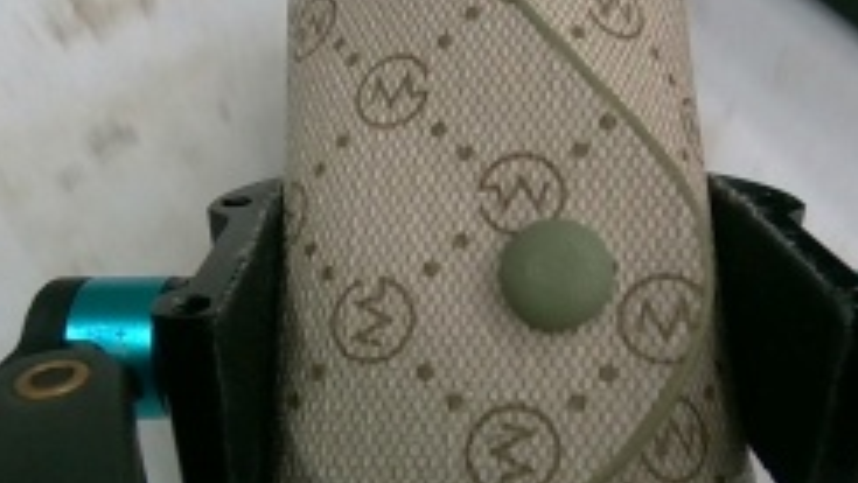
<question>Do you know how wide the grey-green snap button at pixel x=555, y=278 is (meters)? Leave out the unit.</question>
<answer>0.012</answer>
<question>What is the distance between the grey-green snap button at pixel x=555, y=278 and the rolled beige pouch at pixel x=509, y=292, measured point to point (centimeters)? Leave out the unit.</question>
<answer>0.5</answer>
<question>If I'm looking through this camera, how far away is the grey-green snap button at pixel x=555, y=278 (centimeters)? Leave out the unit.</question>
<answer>7.9</answer>
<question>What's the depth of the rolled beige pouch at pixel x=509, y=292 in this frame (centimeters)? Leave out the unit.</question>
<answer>8.1</answer>
